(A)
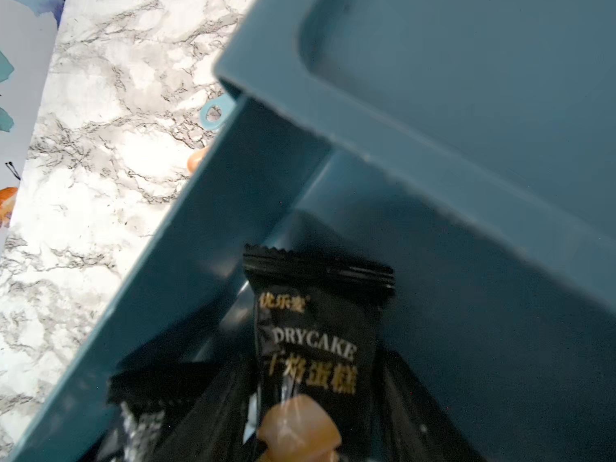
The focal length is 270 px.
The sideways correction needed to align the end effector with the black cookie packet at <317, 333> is 0.3 centimeters to the right.
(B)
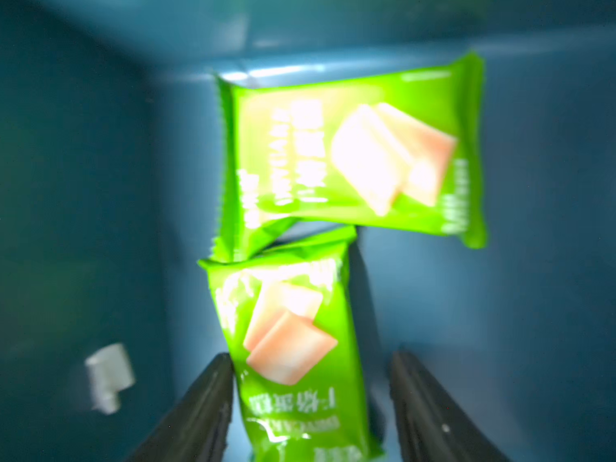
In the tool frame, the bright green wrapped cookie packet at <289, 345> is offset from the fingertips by 0.6 centimeters to the left, 1.9 centimeters up and 0.5 centimeters back.
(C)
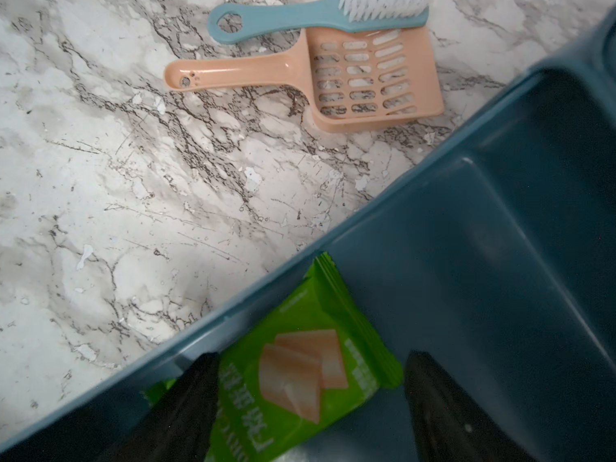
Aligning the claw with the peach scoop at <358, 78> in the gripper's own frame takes 4.0 centimeters to the right and 8.2 centimeters up.
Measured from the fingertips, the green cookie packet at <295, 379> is 0.6 centimeters away.
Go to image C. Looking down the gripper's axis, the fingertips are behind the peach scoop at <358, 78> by 18.4 centimeters.
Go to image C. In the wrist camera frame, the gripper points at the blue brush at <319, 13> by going up.
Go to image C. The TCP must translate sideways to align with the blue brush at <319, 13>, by 0.8 centimeters to the right.
